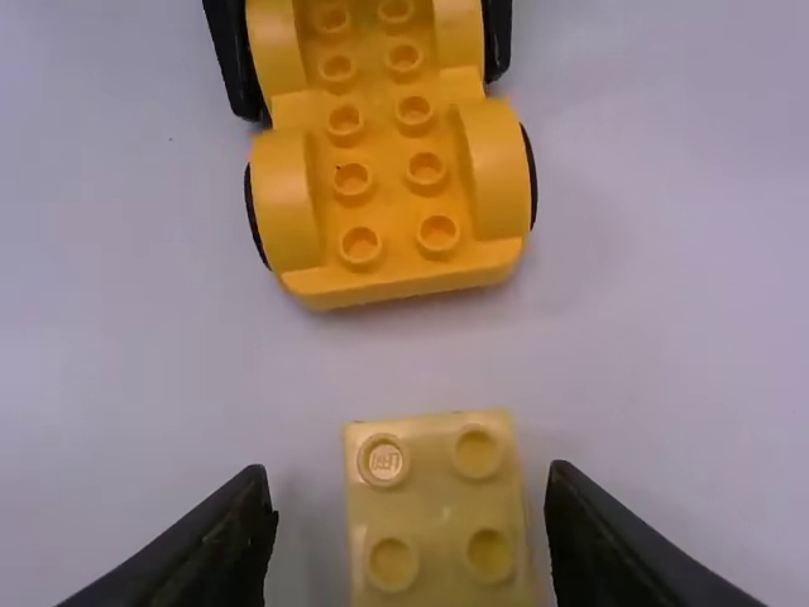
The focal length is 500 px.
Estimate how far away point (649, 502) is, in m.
0.105
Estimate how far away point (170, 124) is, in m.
0.147
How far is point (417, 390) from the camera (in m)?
0.116
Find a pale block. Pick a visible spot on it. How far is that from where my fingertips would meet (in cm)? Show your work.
Where the fingertips would meet: at (409, 491), depth ≈ 9.5 cm
Pale block: at (432, 487), depth ≈ 9.0 cm
Forward = object depth - fingertip depth = 9.0 - 9.5 = -0.5 cm
Right of the fingertips ≈ 0.4 cm
Down from the fingertips ≈ -0.2 cm
Distance = sqrt(forward^2 + right^2 + down^2) = sqrt((-0.5)^2 + 0.4^2 + (-0.2)^2) = 0.7 cm
